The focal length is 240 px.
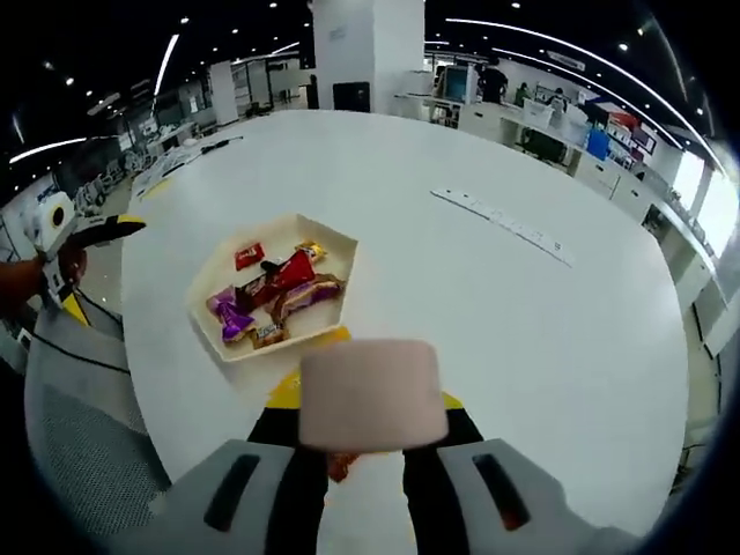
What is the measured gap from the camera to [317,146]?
660 millimetres

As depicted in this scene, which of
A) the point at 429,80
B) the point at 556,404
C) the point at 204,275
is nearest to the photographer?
the point at 556,404

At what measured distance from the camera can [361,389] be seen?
6.2 centimetres

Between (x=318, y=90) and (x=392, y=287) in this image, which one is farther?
(x=318, y=90)

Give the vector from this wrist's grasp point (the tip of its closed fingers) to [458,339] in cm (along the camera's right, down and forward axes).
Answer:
(8.2, 0.5, 10.7)

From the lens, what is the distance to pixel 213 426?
170 mm

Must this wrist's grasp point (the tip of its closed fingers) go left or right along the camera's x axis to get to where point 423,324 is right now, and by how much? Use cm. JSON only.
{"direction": "right", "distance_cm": 4.8}

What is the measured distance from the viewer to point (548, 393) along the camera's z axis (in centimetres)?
18.0

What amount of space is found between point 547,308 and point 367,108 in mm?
2847

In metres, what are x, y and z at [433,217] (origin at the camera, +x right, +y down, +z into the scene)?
(0.107, -0.102, 0.378)

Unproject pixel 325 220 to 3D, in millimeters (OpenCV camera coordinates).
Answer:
(-67, -96, 378)

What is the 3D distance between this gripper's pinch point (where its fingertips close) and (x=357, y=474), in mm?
106

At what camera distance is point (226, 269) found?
0.295 m

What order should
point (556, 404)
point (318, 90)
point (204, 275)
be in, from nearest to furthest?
1. point (556, 404)
2. point (204, 275)
3. point (318, 90)

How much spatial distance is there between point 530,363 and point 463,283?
0.416ft

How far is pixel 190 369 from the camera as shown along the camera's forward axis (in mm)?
208

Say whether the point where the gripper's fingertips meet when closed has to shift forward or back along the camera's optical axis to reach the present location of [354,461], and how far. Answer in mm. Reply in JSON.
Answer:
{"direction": "forward", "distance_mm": 32}

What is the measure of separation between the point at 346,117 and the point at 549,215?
1.003m

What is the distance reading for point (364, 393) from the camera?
0.062m

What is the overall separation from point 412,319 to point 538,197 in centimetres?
47.6

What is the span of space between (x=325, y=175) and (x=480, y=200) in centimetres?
33.0

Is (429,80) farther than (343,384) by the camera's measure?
Yes

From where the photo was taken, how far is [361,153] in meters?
0.592

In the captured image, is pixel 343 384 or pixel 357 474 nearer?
pixel 343 384

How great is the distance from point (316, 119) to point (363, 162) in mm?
713

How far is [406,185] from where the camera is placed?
0.455 m

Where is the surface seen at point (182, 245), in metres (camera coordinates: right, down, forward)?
(-0.346, -0.065, 0.357)
